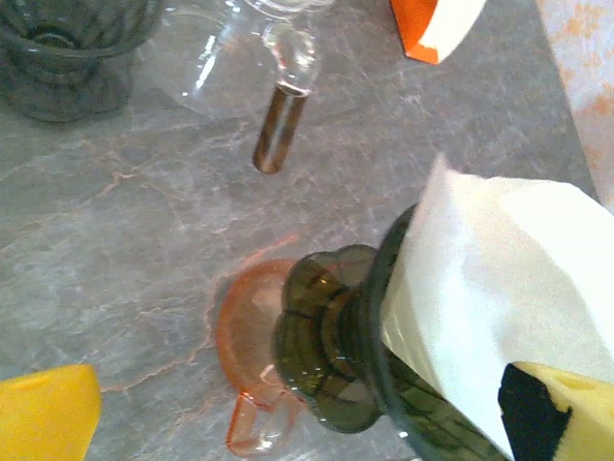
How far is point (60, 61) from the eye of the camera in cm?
22.7

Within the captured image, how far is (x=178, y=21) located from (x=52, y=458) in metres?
0.32

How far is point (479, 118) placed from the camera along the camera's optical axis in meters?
0.50

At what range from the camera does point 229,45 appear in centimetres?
33.4

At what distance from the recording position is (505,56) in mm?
576

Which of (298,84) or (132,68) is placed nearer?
(298,84)

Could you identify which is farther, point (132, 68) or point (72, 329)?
point (132, 68)

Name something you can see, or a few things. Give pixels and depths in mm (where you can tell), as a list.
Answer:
- orange-and-white pack (437,16): 412 mm
- filter (504,283)
- clear orange cup (246,346)
- clear glass carafe (225,67)
- grey stone worktop (123,223): 256 mm
- dripper (329,346): 204 mm

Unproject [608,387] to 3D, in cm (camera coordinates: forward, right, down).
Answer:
(7.7, 5.6, 2.9)

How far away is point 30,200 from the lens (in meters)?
0.23

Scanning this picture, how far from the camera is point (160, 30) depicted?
0.30 m

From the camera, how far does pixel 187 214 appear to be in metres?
0.28

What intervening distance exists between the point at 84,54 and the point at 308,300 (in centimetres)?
16.1

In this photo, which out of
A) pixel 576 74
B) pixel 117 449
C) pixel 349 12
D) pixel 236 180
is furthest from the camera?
pixel 576 74

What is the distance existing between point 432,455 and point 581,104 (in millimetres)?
742

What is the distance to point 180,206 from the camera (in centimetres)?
27.8

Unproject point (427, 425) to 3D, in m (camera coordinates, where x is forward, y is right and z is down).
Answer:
(0.159, 0.047, 0.076)

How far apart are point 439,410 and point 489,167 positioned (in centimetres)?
38.6
